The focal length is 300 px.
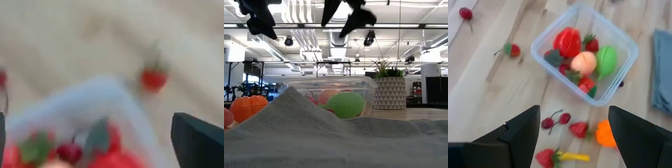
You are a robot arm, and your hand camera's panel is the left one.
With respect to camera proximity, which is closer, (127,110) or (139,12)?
(127,110)

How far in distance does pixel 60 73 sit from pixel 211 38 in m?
0.17

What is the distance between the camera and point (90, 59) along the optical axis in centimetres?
33.7

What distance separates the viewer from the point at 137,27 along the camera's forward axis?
1.144 ft

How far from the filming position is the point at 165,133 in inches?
12.47

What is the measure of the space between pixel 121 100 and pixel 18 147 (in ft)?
0.38

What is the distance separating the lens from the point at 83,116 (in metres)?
0.32

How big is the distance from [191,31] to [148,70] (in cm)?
7.4

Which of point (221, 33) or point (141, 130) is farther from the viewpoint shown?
point (221, 33)

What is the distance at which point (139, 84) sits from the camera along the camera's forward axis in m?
0.33

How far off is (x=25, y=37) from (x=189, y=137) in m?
0.28

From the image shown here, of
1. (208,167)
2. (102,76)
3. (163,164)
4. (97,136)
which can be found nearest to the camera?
(208,167)

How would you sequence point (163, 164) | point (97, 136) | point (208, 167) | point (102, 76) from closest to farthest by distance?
point (208, 167), point (97, 136), point (163, 164), point (102, 76)

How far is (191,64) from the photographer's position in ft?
1.11

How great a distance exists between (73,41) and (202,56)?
0.463 ft

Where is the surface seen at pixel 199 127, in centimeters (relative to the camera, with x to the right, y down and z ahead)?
(2.6, 1.3, 9.8)

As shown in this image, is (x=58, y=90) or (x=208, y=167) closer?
(x=208, y=167)

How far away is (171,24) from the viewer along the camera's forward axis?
35.0 cm

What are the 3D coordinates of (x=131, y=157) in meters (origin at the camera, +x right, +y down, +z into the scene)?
(0.016, 0.064, 0.271)

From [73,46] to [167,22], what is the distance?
4.32 inches

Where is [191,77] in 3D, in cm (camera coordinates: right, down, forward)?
(8.1, -0.7, 33.4)

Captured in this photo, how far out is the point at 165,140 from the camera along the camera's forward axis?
31.5 cm

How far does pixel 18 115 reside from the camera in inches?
12.49
